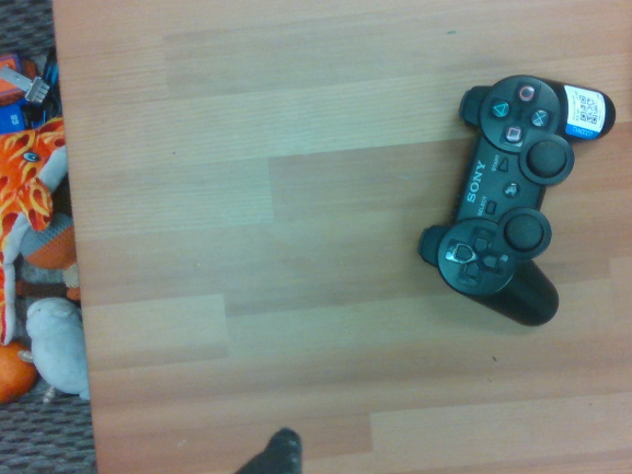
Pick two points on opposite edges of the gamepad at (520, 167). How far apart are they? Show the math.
True span ≈ 13.2 cm
Opposite edges: (479, 303), (547, 79)
Span in pixels = √((547 - 479)² + (303 - 79)²) = 234 px
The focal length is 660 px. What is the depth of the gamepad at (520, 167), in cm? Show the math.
Depth = focal length · true span / span in pixels = 660 · 13.2 / 234 = 37.2 cm
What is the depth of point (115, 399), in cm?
42.1
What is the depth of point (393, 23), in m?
0.422
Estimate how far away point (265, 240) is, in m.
0.422
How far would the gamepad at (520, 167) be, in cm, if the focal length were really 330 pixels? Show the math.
Depth = focal length · true span / span in pixels = 330 · 13.2 / 234 = 18.6 cm
